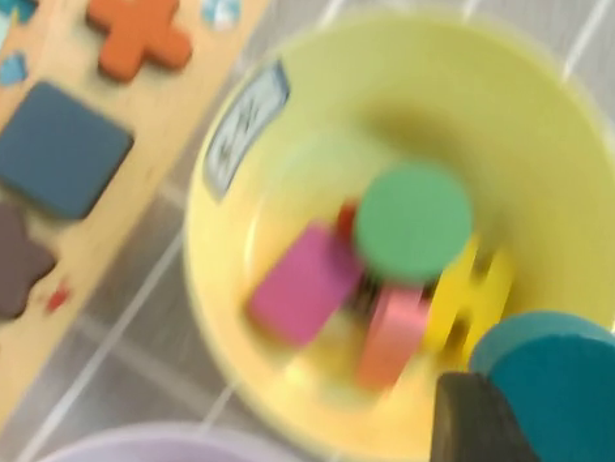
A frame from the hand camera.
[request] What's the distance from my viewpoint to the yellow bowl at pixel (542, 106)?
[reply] Approximately 0.242m.
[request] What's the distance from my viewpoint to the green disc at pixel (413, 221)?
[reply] Approximately 0.240m.
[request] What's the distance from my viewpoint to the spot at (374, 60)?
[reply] Approximately 0.248m.
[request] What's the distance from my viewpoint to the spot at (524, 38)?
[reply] Approximately 0.286m.
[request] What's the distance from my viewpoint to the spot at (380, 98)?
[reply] Approximately 0.260m.
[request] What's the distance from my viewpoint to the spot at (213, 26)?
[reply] Approximately 0.275m.
